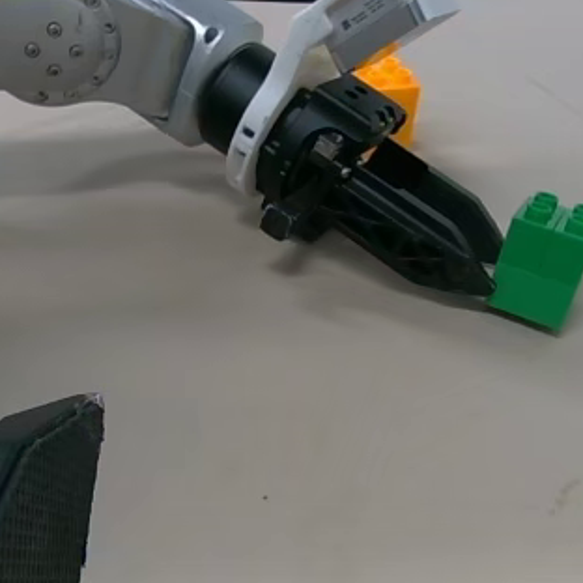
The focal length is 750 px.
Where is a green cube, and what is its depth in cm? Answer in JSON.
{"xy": [550, 243], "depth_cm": 26.0}
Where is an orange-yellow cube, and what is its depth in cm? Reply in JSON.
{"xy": [404, 85], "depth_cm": 36.1}
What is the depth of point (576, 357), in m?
0.268
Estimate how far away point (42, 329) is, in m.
0.260
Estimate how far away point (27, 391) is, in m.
0.238
